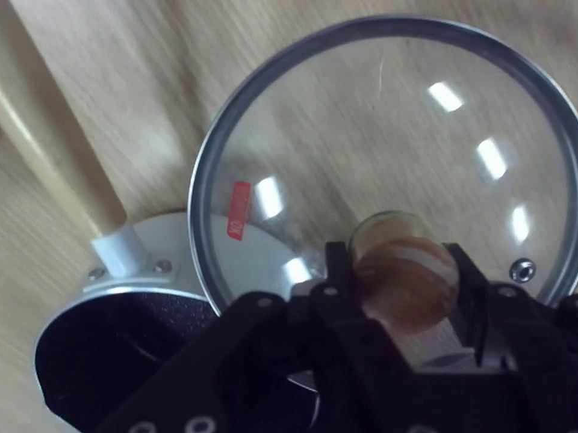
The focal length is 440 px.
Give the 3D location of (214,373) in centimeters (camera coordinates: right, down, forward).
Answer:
(-1.5, 3.3, 9.3)

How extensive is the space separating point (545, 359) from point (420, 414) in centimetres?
3.5

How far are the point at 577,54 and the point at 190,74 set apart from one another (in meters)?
0.205

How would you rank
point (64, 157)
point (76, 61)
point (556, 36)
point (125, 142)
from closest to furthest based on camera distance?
point (64, 157) < point (556, 36) < point (76, 61) < point (125, 142)

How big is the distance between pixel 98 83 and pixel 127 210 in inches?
3.28

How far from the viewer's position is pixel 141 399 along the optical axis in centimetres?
8.7

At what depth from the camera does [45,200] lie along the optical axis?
0.295m

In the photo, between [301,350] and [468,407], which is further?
[301,350]

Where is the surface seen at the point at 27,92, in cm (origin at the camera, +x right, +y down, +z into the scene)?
(-9.8, -4.7, 17.4)

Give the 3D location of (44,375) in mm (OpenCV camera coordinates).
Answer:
(-142, 93, 266)

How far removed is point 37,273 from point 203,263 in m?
0.191

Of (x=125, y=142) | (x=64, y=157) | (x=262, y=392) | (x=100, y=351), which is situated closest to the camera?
(x=262, y=392)

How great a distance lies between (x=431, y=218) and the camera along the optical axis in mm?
261

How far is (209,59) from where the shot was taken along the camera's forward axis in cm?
24.6

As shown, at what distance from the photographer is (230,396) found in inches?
3.78

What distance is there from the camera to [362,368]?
0.086m

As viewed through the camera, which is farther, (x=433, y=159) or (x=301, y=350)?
(x=433, y=159)

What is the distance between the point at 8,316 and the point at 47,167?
227 mm

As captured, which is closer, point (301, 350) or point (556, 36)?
point (301, 350)

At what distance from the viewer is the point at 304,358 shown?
0.121 metres

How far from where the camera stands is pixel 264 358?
0.115 meters

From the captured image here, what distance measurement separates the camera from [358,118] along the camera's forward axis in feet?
0.776

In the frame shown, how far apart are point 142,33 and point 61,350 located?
0.640 feet
